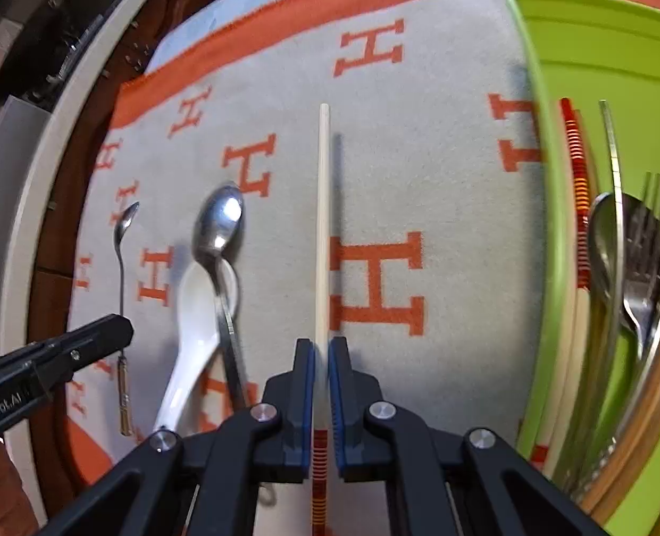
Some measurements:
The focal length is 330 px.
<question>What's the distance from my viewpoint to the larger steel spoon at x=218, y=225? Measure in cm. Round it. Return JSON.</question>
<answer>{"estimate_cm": 18}</answer>
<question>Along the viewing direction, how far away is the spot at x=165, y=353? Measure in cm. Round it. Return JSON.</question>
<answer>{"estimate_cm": 19}</answer>
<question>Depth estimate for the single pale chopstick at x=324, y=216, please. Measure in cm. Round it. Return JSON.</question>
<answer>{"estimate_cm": 13}</answer>
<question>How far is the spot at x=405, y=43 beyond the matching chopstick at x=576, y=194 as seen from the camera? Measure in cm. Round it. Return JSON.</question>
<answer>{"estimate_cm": 6}</answer>
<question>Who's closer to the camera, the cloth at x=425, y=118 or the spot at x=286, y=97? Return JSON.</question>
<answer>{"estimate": "cloth at x=425, y=118"}</answer>
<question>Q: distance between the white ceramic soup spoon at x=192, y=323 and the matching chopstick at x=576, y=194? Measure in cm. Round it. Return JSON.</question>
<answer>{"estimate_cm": 20}</answer>
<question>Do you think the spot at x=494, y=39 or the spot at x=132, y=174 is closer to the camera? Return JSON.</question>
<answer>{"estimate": "spot at x=494, y=39"}</answer>
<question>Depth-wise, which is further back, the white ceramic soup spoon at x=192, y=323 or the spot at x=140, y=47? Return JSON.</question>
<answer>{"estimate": "spot at x=140, y=47"}</answer>
